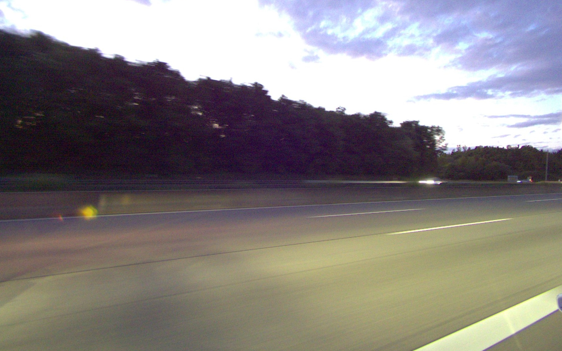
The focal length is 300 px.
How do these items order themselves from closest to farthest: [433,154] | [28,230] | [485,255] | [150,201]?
1. [485,255]
2. [28,230]
3. [150,201]
4. [433,154]

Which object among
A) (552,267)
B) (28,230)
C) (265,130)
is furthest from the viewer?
(265,130)

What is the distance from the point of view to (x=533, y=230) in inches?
350

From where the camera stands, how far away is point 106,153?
3280 cm

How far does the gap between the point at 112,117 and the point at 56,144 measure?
22.1ft

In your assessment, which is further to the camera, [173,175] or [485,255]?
[173,175]

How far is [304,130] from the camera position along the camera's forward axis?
45385mm

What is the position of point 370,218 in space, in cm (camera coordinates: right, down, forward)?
(326, 149, 1103)

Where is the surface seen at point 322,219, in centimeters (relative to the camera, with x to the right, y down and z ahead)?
(140, 145, 1035)

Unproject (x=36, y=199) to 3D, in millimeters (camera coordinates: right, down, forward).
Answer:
(-8388, 780, 10371)

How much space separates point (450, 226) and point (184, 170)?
3313 cm

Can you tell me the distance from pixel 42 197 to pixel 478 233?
45.5 ft

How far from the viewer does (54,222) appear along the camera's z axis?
29.9 ft

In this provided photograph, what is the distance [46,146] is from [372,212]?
107 ft

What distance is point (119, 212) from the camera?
11527mm

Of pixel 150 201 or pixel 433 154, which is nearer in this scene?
pixel 150 201

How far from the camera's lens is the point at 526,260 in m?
5.71

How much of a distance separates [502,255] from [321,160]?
43021 millimetres

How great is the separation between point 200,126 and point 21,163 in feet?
61.2

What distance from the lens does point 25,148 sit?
1180 inches

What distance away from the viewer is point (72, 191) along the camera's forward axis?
11.4 m

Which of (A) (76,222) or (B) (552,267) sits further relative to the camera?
(A) (76,222)

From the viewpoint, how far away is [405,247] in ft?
21.5
